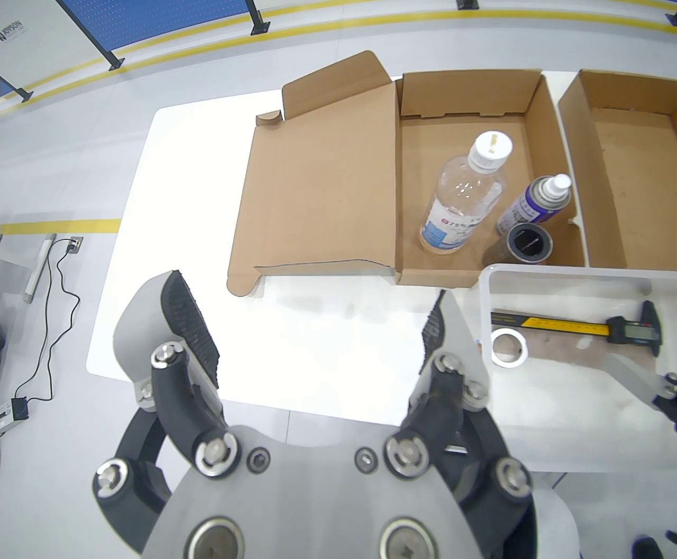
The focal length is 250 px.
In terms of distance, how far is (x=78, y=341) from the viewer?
4.497 feet

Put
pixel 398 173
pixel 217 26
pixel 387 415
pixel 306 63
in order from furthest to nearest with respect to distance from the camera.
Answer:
pixel 217 26 > pixel 306 63 > pixel 398 173 > pixel 387 415

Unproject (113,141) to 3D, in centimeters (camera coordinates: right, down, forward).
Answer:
(-154.0, -105.2, 177.8)

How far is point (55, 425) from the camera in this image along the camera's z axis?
49.45 inches

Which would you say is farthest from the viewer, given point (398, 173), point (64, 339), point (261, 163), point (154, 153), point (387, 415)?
point (64, 339)

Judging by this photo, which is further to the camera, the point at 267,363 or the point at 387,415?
the point at 267,363

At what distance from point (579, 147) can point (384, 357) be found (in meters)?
0.420

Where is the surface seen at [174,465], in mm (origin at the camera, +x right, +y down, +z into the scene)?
(-659, 823, 1090)

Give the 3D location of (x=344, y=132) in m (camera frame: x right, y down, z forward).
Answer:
(0.038, -0.240, 0.400)

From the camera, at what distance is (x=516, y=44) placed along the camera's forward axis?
52.00 inches

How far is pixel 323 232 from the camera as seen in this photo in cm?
37.3

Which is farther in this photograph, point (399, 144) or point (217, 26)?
point (217, 26)

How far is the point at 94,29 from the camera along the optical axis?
1800 millimetres

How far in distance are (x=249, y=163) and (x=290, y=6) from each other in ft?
7.694

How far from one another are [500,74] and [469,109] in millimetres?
60

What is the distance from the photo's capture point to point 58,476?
1.176 m

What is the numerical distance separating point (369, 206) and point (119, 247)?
501 millimetres

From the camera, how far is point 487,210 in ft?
0.844

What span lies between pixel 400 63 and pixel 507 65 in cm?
59.5

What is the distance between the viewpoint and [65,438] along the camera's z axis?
4.021ft

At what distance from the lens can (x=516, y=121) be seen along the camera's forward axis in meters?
0.394

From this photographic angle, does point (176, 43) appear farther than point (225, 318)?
Yes

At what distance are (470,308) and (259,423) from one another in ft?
3.369
